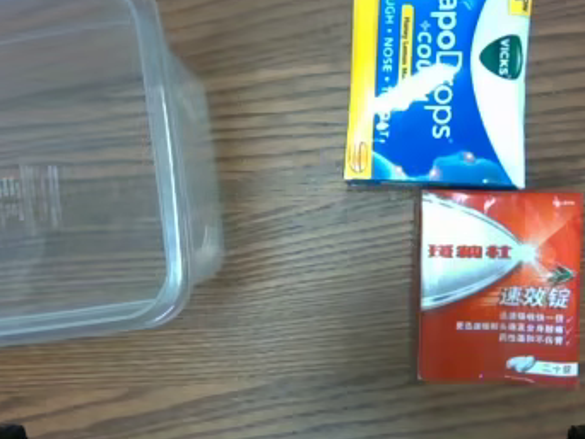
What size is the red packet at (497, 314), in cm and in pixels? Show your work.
Actual size ≈ 8.4 cm
Opposite edges: (496, 380), (501, 193)
Size in the image = √((501 − 496)² + (380 − 193)²) = 187 px
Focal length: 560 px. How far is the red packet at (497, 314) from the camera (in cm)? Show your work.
Depth = focal length × actual size ÷ size in the image = 560 × 8.4 ÷ 187 = 25.2 cm
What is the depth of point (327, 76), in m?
0.29
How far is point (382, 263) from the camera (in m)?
0.29
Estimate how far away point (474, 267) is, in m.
0.25
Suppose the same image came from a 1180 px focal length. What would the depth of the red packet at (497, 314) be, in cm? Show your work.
Depth = focal length × actual size ÷ size in the image = 1180 × 8.4 ÷ 187 = 53.0 cm
